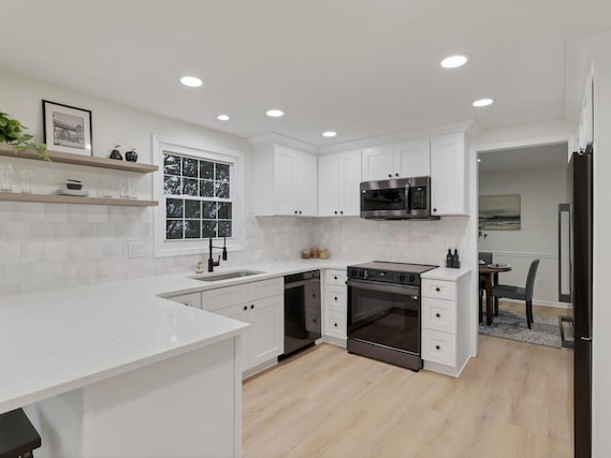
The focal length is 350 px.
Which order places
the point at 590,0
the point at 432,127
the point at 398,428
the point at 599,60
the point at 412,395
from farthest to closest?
1. the point at 432,127
2. the point at 412,395
3. the point at 398,428
4. the point at 599,60
5. the point at 590,0

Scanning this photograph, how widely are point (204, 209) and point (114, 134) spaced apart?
1110mm

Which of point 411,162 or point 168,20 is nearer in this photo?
point 168,20

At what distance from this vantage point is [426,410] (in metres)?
2.58

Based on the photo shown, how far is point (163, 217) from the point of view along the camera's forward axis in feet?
10.4

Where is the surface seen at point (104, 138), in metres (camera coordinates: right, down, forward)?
(-1.60, -0.72, 2.76)

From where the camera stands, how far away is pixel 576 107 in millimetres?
2825

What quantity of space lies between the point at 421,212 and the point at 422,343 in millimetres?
1281

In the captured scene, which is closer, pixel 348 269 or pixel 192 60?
pixel 192 60

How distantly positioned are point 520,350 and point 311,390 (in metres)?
2.45

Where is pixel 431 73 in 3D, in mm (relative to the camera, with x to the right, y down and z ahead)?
(830, -1028, 2278)

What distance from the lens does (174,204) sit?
335cm

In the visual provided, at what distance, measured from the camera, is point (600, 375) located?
5.92 feet

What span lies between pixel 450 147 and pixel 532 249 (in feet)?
12.1

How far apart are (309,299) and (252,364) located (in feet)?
3.18

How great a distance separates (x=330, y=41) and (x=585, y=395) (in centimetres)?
240

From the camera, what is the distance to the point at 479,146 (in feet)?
11.8

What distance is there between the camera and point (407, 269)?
3.50m

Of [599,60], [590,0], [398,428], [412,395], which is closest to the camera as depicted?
[590,0]

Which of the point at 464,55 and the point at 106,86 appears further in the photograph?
the point at 106,86

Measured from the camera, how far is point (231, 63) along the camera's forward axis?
7.06 ft

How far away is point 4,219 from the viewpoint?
7.42 ft

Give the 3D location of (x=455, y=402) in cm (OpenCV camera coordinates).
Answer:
(117, 136, 269)
